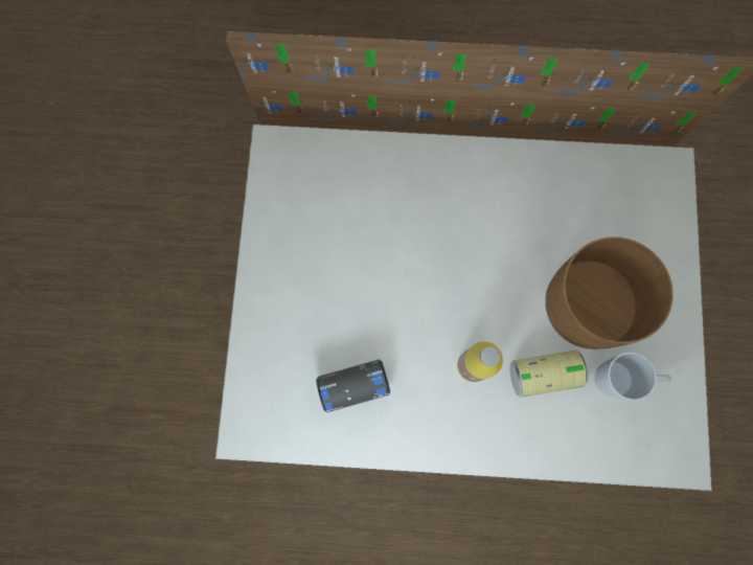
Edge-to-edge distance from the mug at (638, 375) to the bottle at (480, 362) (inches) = 7.3
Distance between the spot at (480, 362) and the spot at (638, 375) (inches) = 12.8
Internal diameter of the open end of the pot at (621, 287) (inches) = 6.9
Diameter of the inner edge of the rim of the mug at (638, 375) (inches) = 3.0
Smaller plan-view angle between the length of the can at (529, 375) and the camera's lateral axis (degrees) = 9
